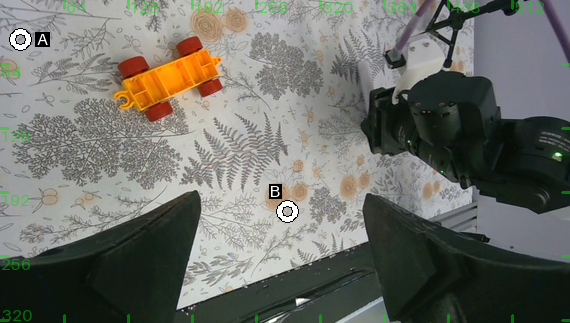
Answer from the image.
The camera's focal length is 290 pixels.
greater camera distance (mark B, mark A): mark B
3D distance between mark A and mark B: 0.343 metres
